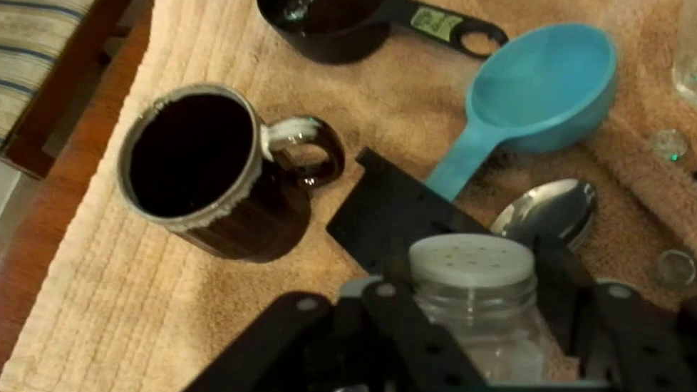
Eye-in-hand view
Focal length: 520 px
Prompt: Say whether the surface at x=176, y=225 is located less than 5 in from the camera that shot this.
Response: no

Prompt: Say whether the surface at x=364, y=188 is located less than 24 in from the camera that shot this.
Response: yes

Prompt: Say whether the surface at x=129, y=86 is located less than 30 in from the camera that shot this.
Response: yes

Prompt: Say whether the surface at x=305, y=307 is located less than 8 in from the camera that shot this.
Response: yes

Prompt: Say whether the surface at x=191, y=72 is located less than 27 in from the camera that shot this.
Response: yes

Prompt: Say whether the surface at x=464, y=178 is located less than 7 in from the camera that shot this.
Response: no

